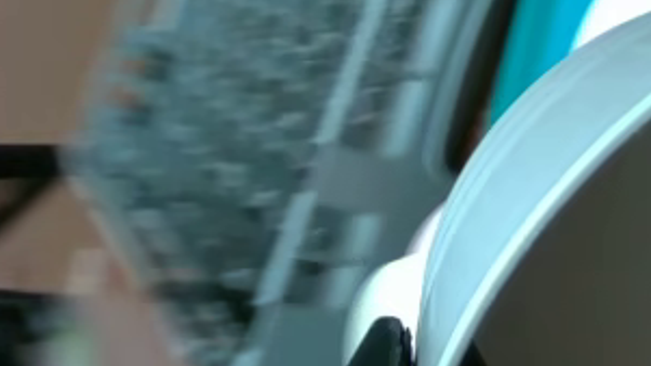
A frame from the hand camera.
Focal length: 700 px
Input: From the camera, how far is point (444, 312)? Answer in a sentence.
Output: Its depth is about 7.8 cm.
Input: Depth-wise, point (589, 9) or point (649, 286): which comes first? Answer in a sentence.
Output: That's point (649, 286).
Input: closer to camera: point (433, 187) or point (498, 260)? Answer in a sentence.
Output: That would be point (498, 260).
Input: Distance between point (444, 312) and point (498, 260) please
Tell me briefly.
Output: Close to 1.0 cm.
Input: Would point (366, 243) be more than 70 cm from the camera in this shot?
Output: No
